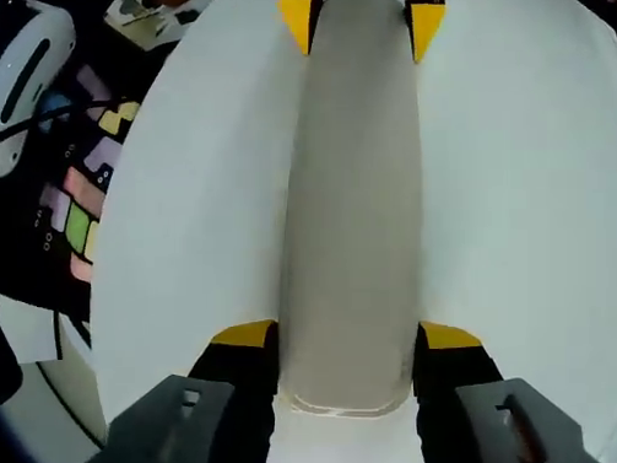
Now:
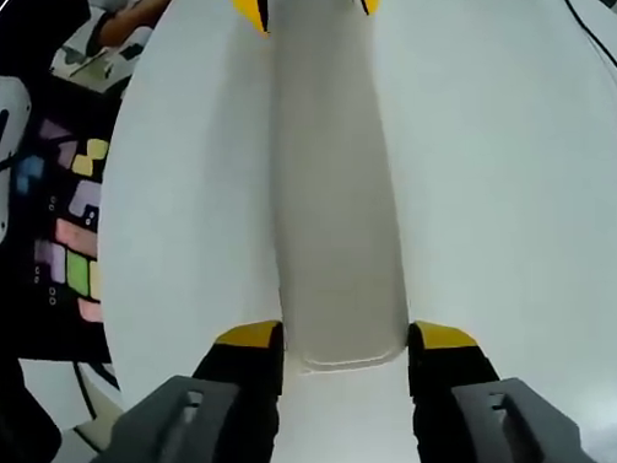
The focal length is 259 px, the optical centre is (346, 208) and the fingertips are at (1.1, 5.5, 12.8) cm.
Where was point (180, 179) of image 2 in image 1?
[201, 162]
